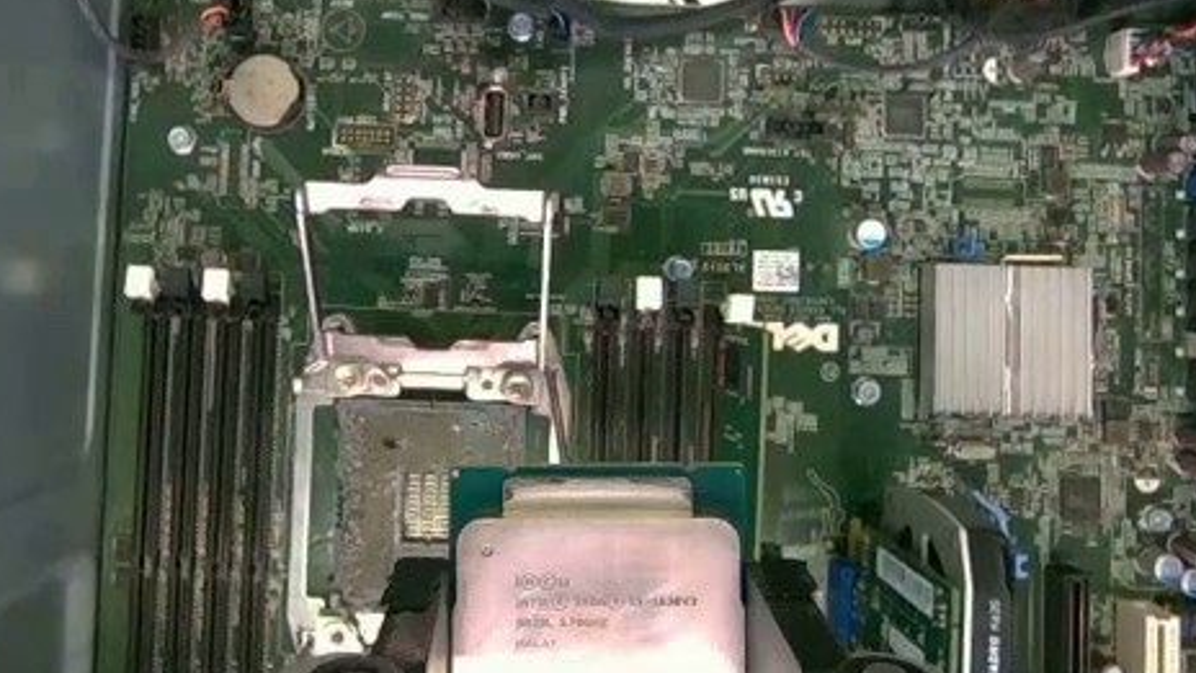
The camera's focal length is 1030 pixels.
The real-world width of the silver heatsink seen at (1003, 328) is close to 4.5 centimeters.
